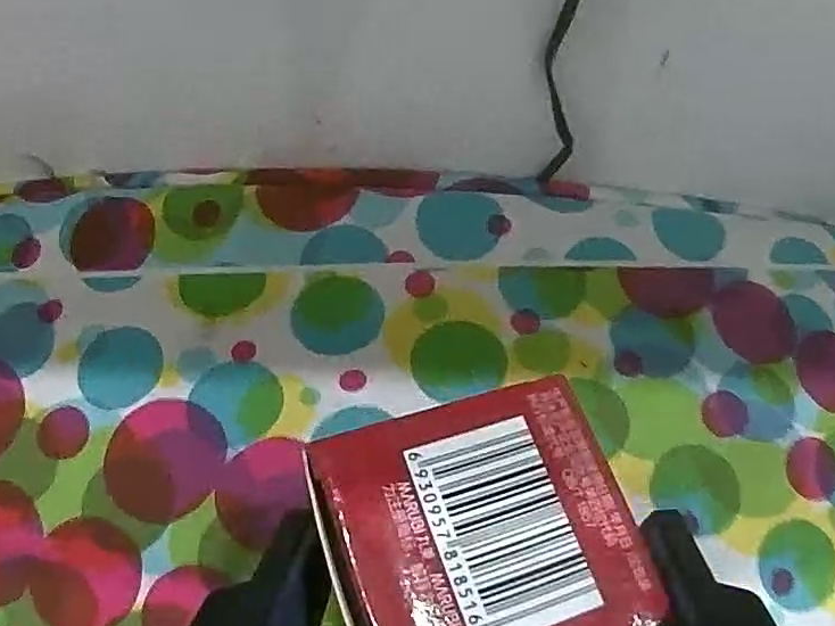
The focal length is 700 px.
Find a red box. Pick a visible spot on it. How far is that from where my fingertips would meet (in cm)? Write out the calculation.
Where the fingertips would meet: at (482, 530), depth ≈ 13.1 cm
Red box: at (487, 541), depth ≈ 10.0 cm
Forward = object depth - fingertip depth = 10.0 - 13.1 = -3.1 cm
Right of the fingertips ≈ 0.1 cm
Down from the fingertips ≈ -0.7 cm
Straight-line distance = √(forward² + right² + down²) = √((-3.1)² + 0.1² + (-0.7)²) = 3.2 cm
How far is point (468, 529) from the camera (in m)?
0.100
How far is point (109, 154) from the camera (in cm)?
18.9
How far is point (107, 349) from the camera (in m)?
0.167
